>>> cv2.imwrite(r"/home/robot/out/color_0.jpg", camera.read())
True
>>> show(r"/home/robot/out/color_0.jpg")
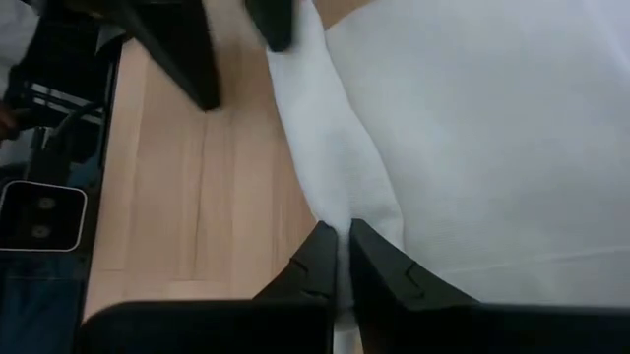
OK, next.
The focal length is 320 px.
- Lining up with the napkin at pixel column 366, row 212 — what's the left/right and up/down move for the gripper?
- right 7 millimetres, up 6 millimetres
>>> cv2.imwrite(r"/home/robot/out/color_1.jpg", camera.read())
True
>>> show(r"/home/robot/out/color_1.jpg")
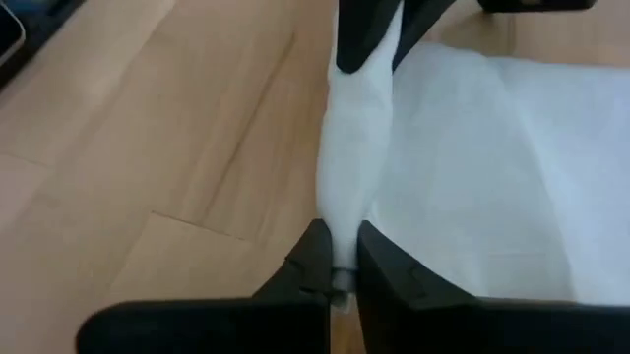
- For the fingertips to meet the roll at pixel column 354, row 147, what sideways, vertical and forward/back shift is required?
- right 4 millimetres, up 24 millimetres, forward 19 millimetres
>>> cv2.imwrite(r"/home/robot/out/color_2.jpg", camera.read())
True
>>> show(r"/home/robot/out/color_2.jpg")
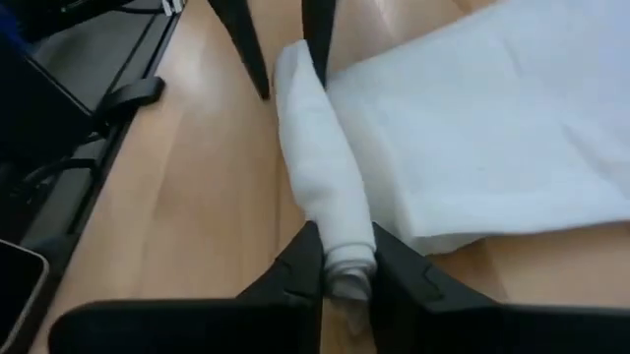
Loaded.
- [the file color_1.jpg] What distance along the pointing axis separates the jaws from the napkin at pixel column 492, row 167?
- around 33 millimetres
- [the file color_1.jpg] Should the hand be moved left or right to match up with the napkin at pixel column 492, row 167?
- right
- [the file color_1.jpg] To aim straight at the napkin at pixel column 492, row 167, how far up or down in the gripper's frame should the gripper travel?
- up 12 millimetres
